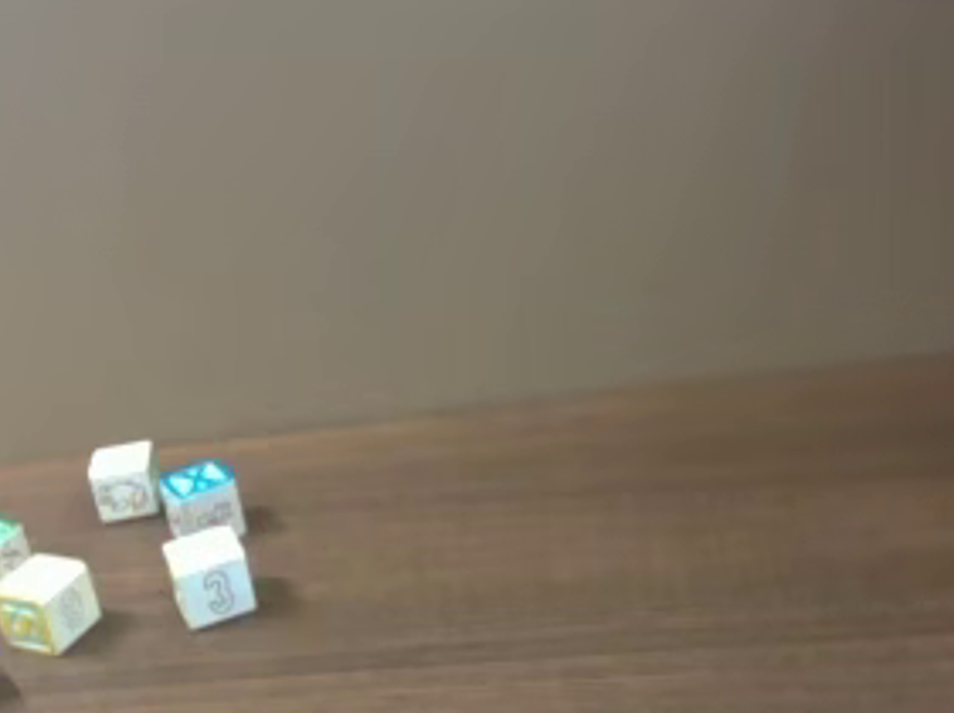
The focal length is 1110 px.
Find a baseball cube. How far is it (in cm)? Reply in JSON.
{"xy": [42, 599], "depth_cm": 45.9}
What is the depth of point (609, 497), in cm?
52.4
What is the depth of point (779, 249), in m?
0.598
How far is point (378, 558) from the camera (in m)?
0.504
